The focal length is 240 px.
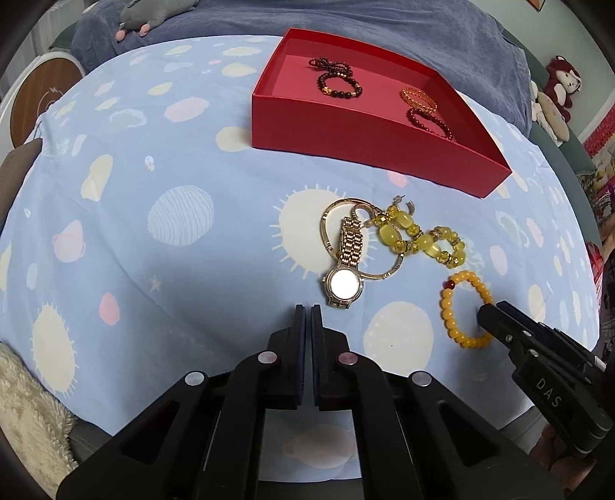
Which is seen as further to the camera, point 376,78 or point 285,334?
point 376,78

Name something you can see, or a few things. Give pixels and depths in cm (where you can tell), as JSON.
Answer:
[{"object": "small earring", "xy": [403, 201], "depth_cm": 17.4}, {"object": "thin gold bangle", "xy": [335, 214]}, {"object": "fluffy cream rug", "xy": [26, 419]}, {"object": "red tray", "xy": [346, 135], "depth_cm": 15.4}, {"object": "chunky yellow bead bracelet", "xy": [418, 238]}, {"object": "round wooden stool", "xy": [37, 96]}]

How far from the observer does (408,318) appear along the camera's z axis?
13.5 cm

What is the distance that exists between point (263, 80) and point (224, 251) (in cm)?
13.4

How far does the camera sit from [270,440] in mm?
93

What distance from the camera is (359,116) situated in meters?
0.137

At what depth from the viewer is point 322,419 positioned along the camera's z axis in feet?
0.336

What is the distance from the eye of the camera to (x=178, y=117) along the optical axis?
0.576 feet

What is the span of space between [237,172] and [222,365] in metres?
0.126

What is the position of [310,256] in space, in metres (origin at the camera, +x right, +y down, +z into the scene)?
(0.002, 0.004, 0.141)

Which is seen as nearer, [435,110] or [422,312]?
[422,312]

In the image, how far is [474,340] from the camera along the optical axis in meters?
0.133

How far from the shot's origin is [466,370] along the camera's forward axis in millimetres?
125

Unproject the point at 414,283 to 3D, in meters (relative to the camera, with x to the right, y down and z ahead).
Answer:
(0.072, 0.022, 0.146)

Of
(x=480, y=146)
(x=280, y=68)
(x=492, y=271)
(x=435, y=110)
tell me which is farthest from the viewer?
(x=435, y=110)

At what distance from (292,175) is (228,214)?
2.13 inches

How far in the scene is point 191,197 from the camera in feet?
0.469

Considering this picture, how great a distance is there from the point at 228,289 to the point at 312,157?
0.382 ft
